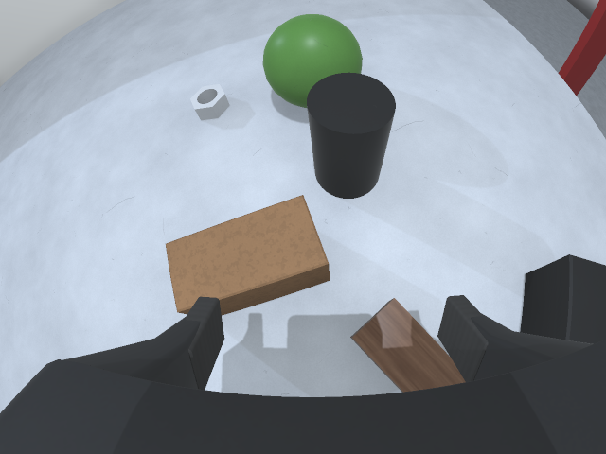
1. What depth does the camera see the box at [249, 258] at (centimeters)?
12.4 cm
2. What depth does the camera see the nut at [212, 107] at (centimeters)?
19.7 cm
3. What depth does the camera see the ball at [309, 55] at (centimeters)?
14.7 cm
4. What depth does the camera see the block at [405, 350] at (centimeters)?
12.6 cm
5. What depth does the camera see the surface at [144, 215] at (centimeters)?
18.5 cm
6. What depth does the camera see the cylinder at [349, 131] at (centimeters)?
11.7 cm
